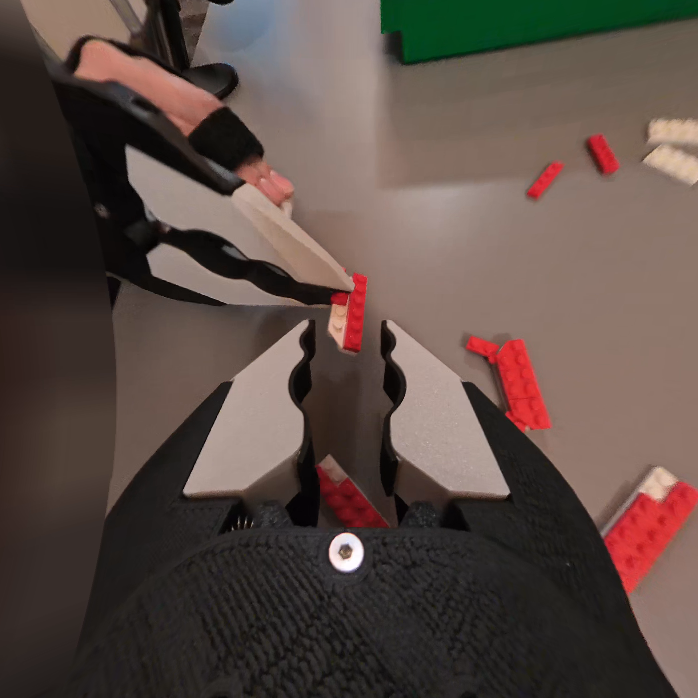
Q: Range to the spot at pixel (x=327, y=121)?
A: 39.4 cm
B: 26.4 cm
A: B
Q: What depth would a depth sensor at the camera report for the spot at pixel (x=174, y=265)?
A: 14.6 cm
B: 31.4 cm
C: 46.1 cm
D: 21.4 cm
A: A
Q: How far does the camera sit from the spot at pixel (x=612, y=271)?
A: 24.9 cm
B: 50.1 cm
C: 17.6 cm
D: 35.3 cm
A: C
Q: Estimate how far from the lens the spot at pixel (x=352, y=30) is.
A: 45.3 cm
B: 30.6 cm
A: B
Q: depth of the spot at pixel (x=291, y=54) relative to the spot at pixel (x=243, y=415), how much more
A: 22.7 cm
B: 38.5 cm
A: A
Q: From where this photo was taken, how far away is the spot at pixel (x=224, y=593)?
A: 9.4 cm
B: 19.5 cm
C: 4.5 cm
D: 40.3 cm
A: C
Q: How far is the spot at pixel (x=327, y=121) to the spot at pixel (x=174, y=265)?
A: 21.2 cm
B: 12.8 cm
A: A
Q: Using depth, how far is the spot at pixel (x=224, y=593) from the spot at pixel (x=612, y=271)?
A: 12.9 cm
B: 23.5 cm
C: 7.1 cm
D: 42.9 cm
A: B
